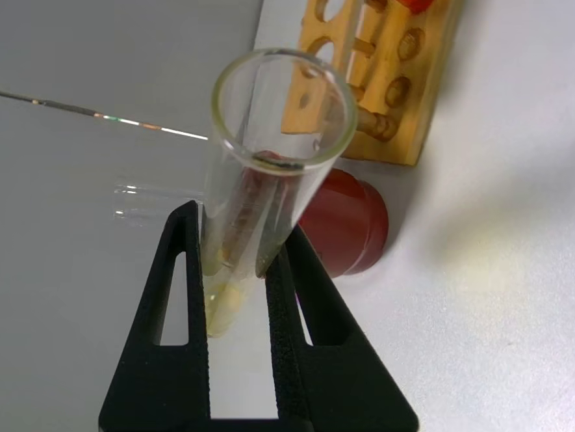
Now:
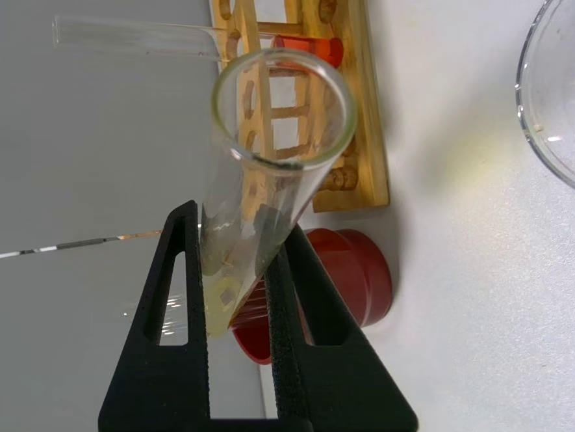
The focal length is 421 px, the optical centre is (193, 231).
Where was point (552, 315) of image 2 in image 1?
[539, 302]
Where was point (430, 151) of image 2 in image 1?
[483, 126]
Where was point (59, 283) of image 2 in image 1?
[34, 143]
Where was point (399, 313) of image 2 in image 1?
[381, 271]
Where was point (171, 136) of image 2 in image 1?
[197, 31]
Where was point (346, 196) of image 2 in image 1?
[376, 147]
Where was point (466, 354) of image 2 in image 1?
[435, 320]
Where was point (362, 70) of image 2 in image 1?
[447, 23]
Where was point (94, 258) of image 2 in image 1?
[79, 130]
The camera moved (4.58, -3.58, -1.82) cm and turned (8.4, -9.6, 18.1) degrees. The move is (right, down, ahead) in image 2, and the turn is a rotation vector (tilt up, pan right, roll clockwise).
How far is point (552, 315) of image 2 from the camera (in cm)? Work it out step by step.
Match in image 1: (539, 302)
Lens distortion: small
Without the rotation = (539, 302) rotated by (-8.4, 9.6, -18.1) degrees = (702, 237)
Shift in x = 702 - 552 = 150 px
Pixels from centre = 702 - 193 = 509 px
Depth = (focal length * move right - pixels from centre * move ahead) / shift = (421 * 4.58 - 509 * (-1.82)) / 150 = (1928.18 - (-926.38)) / 150 = 2854.56 / 150 = 19.0 cm
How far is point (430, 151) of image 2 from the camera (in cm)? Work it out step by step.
Match in image 1: (483, 126)
Lens distortion: small
Without the rotation = (483, 126) rotated by (-8.4, 9.6, -18.1) degrees = (539, 76)
Shift in x = 539 - 430 = 109 px
Pixels from centre = 539 - 193 = 346 px
Depth = (focal length * move right - pixels from centre * move ahead) / shift = (421 * 4.58 - 346 * (-1.82)) / 109 = (1928.18 - (-629.72)) / 109 = 2557.9 / 109 = 23.5 cm
